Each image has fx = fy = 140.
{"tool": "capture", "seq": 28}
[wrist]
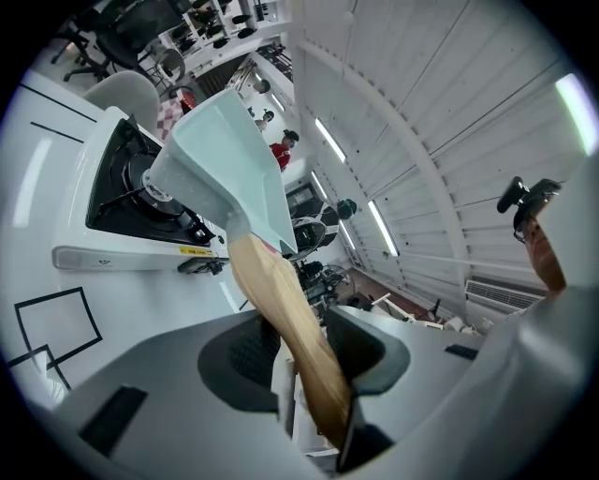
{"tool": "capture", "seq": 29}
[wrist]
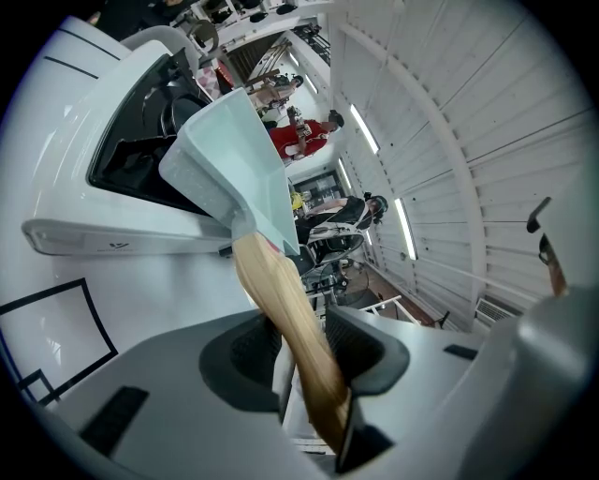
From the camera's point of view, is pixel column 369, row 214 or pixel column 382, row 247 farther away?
pixel column 382, row 247
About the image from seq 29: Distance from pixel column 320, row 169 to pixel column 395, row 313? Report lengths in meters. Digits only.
5.18
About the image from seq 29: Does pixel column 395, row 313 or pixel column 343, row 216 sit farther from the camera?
pixel column 395, row 313
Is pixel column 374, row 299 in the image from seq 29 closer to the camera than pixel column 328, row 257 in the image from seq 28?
Yes
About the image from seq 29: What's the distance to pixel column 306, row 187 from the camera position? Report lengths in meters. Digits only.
5.06
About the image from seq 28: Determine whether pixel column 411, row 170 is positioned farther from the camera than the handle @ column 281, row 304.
Yes
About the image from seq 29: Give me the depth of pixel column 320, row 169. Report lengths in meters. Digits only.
5.14
